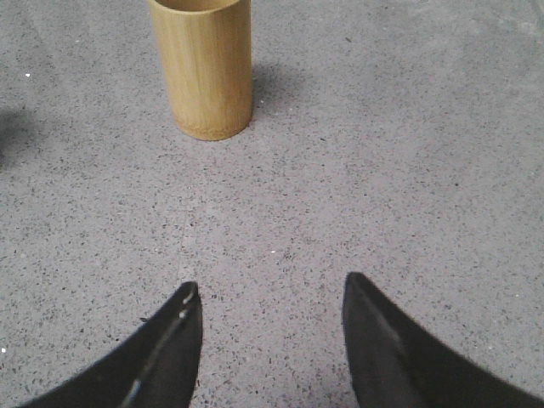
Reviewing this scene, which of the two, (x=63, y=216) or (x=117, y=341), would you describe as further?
(x=63, y=216)

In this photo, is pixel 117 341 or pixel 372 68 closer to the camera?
pixel 117 341

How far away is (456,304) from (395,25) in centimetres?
37.1

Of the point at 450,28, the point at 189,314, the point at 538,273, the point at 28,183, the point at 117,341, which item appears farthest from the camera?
the point at 450,28

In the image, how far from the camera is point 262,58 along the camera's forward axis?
1.597 feet

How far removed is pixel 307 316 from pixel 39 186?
0.831 ft

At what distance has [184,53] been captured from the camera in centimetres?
32.4

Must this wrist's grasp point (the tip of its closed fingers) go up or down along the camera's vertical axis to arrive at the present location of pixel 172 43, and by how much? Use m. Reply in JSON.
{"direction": "up", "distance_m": 0.145}

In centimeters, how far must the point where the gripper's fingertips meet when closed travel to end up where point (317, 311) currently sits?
19.4

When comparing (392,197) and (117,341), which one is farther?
(392,197)

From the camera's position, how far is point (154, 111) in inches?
16.78

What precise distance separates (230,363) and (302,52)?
360 mm

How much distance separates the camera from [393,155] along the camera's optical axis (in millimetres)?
396

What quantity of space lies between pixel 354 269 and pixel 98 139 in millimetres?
265

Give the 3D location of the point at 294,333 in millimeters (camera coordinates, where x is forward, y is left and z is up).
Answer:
(291, -18, -97)

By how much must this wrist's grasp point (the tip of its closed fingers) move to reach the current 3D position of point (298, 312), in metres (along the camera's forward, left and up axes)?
(0.184, -0.018, -0.053)

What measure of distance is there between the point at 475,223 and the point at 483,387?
1.039 ft

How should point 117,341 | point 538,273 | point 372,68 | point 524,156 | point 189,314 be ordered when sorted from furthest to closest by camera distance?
point 372,68
point 524,156
point 538,273
point 117,341
point 189,314

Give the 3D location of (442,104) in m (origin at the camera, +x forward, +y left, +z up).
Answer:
(0.441, -0.182, 0.093)

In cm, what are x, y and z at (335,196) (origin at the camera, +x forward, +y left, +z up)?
(36.5, -5.8, -0.2)

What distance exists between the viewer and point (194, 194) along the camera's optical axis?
36.3 cm

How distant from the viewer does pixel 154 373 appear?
74 millimetres

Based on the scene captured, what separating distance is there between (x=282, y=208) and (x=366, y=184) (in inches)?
3.19

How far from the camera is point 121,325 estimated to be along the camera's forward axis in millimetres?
292

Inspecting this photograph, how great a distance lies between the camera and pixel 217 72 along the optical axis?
34.4 cm

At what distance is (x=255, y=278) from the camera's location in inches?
12.44

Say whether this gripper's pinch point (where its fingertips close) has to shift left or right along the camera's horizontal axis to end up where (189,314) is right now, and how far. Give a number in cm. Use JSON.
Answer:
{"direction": "left", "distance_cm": 2.1}
